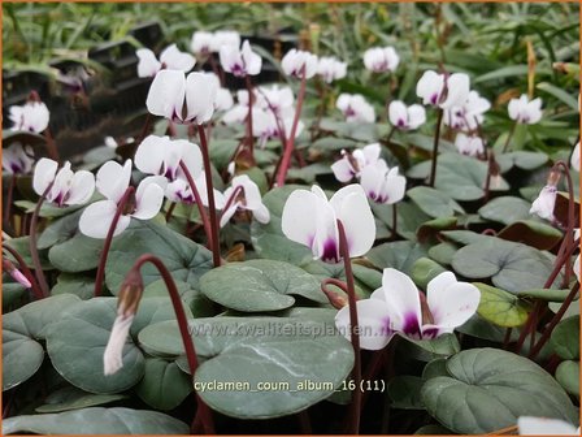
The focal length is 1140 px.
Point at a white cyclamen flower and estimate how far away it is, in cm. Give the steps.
Pixel: (409, 310)
Edge pixels: (335, 324), (480, 295)
Apparent size = √((480 - 335)² + (324 - 295)²) = 148 px
Physical size ≈ 2.9 cm
Depth = focal length × physical size / apparent size = 1140 × 2.9 / 148 = 22.3 cm
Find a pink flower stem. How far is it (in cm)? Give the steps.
Pixel: (211, 198)
Edge pixels: (202, 125), (218, 265)
Apparent size = √((218 - 202)² + (265 - 125)²) = 141 px
Physical size ≈ 3.5 cm
Depth = focal length × physical size / apparent size = 1140 × 3.5 / 141 = 28.3 cm
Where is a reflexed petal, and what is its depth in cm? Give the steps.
Pixel: (355, 219)
Edge pixels: (347, 186), (364, 252)
Apparent size = √((364 - 347)² + (252 - 186)²) = 68 px
Physical size ≈ 1.4 cm
Depth = focal length × physical size / apparent size = 1140 × 1.4 / 68 = 23.5 cm
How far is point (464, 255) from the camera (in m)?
0.287
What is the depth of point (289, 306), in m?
0.242
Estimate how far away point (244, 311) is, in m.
0.244
